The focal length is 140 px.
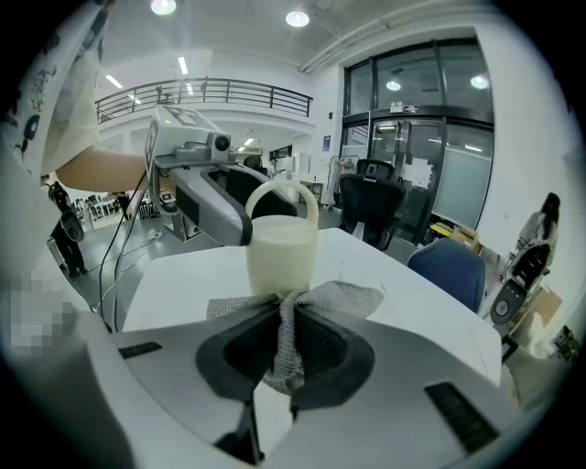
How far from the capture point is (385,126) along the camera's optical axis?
2.169 metres

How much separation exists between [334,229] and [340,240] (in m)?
0.101

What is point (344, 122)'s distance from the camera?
2942 millimetres

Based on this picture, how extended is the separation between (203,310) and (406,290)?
44.2cm

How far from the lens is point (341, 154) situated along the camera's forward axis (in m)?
3.369

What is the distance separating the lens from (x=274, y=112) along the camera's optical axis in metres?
2.991

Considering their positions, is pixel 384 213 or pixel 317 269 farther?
pixel 384 213

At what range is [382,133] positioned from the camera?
228.0 cm

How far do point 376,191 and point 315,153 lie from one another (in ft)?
12.388

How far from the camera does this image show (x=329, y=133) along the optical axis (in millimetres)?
3221

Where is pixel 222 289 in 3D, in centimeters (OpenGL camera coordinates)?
(-13.6, -10.8, -25.7)

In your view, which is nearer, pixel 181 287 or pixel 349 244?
pixel 181 287

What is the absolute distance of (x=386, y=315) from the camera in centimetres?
21.5

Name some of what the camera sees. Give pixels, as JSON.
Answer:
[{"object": "container", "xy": [281, 257]}, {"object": "grey mesh cloth", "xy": [285, 343]}]

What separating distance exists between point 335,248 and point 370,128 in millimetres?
3649

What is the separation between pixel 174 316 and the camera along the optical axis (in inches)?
7.13

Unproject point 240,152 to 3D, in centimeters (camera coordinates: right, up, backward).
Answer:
(-185.3, 318.3, -455.7)

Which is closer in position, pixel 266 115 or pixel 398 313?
pixel 398 313
